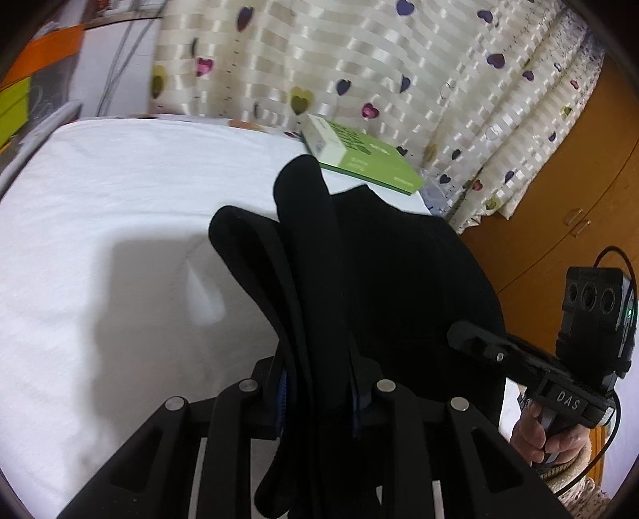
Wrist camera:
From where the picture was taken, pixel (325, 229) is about 11 cm away.
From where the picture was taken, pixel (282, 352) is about 9 cm away.
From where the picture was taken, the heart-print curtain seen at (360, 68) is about 40 cm away.
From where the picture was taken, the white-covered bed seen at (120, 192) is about 18 cm away.
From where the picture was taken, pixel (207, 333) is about 16 cm away.
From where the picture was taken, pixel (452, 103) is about 50 cm away.
